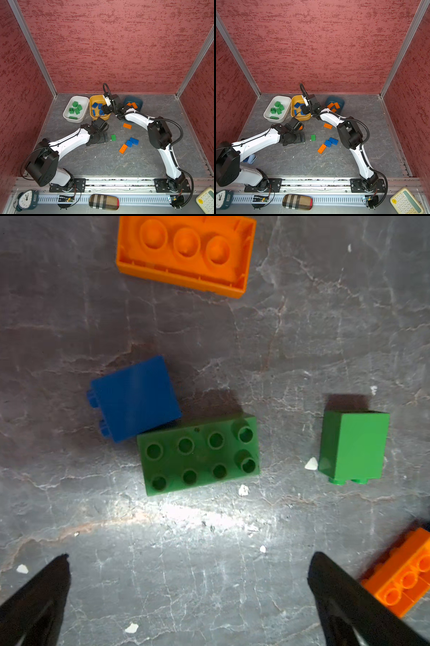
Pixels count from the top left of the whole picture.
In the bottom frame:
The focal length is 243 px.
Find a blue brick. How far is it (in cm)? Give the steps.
Location: (135, 398)
Opposite edges: (101, 413), (172, 386)
Apparent size = sqrt((172 - 101)^2 + (413 - 386)^2) = 76 px
Real size: about 3.8 cm
Distance from the camera = focal length * real size / apparent size = 243 * 3.8 / 76 = 12.2 cm
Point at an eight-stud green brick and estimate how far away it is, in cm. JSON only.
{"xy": [200, 453], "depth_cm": 12.8}
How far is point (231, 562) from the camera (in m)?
0.165
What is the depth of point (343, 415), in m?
0.140
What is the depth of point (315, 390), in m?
0.152
